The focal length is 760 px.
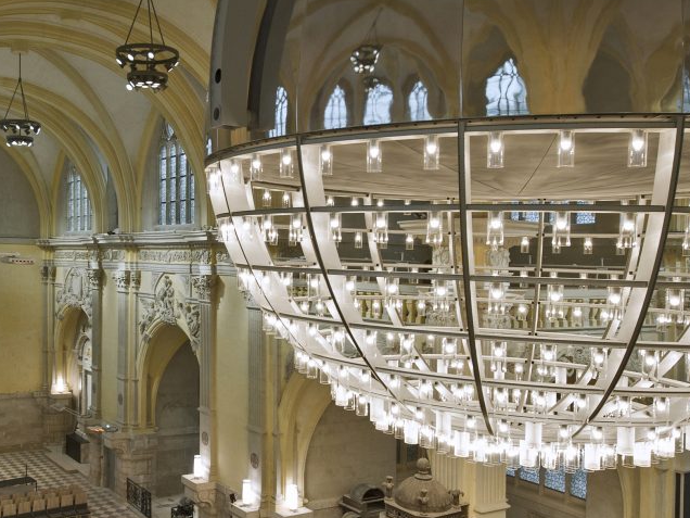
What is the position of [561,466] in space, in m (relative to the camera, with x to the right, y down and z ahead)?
(0.92, 0.88, 3.29)

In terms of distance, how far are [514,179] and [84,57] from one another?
15879mm

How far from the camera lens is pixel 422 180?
2068 millimetres

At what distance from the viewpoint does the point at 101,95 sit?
18.1 metres

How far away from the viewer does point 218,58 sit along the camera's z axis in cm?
136

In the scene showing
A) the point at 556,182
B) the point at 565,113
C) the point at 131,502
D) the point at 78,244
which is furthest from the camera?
the point at 78,244

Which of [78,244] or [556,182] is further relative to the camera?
[78,244]

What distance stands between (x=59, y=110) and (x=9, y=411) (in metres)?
10.9

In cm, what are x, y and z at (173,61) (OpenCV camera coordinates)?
(-236, -269, 1035)

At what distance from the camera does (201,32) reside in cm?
1363

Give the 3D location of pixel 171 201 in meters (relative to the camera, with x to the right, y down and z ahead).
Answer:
(-4.19, -1.39, 18.14)

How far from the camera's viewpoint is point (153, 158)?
62.2 feet

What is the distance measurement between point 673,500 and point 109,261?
48.9 ft

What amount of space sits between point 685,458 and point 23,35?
14087 millimetres

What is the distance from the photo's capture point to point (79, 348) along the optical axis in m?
24.6

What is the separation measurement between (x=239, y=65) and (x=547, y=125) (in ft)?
1.74

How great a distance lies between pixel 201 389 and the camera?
52.5 feet

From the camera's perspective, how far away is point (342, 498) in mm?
14952

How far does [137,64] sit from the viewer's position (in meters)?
10.1

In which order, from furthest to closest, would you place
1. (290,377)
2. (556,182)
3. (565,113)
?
(290,377), (556,182), (565,113)

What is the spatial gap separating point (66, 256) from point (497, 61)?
24.4 m

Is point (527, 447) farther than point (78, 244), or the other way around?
point (78, 244)

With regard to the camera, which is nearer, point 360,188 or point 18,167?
point 360,188
